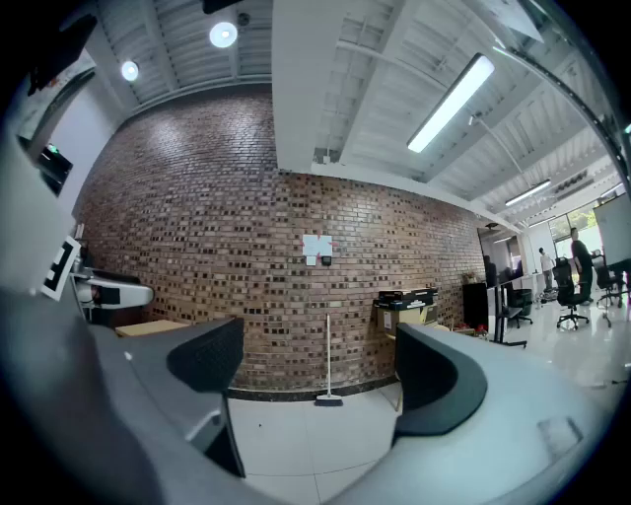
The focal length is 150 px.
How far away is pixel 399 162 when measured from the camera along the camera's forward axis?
6.142 ft

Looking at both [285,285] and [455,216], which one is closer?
[285,285]

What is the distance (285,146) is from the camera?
1321 mm

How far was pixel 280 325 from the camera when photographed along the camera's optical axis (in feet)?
4.147

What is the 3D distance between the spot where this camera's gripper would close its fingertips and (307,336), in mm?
1388

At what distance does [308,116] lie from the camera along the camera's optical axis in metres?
0.996

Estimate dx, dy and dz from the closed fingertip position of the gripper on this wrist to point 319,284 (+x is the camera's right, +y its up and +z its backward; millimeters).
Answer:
(33, -268, -1300)

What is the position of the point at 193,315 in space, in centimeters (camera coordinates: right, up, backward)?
(-120.5, -62.6, -114.6)

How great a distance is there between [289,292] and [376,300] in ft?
2.854

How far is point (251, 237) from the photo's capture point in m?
1.411

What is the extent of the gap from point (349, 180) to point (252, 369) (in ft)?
7.629

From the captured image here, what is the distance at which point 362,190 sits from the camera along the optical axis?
5.690 feet

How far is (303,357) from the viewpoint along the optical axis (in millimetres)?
1220

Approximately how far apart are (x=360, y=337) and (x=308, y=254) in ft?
3.225

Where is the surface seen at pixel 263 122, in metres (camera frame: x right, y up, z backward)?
(-0.827, 1.984, -1.815)

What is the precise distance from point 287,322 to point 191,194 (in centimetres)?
180.3

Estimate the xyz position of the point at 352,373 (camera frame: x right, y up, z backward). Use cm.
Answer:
(35.4, -123.1, -123.6)

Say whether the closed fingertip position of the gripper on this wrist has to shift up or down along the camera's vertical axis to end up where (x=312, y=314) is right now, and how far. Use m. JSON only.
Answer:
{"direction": "down", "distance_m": 0.536}

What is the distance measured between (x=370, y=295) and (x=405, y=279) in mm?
499

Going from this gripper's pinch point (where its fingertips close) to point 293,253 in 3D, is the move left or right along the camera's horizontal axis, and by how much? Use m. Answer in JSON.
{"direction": "left", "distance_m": 0.225}

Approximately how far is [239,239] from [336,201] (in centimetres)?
112.3

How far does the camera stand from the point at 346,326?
4.417ft

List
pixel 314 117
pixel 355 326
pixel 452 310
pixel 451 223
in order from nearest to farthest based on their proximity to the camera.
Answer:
pixel 314 117, pixel 355 326, pixel 452 310, pixel 451 223

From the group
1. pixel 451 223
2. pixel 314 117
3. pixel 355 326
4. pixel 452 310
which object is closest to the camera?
pixel 314 117

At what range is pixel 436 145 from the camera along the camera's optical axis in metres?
1.444

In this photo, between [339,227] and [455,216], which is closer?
[339,227]

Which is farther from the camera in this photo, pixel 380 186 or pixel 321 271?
pixel 380 186
